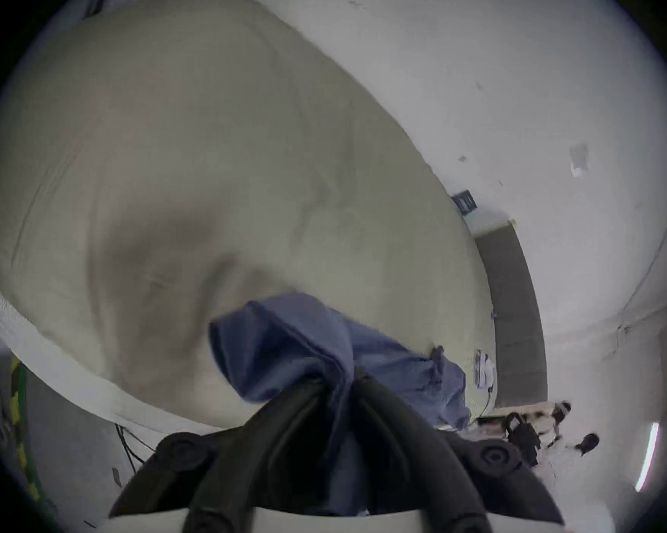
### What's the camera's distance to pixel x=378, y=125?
From where the picture was taken, pixel x=378, y=125 is about 25.3 inches away.

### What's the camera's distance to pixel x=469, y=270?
From where the picture was taken, pixel x=469, y=270 is about 35.2 inches away.

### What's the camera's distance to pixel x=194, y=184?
From where the picture was taken, pixel x=194, y=184 is about 7.5 inches away.

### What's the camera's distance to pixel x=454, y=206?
From where the picture was taken, pixel x=454, y=206 is about 43.5 inches away.

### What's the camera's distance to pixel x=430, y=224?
From where the picture was taken, pixel x=430, y=224 is about 25.4 inches away.

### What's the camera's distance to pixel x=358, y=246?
From where the picture was taken, pixel x=358, y=246 is about 13.6 inches away.

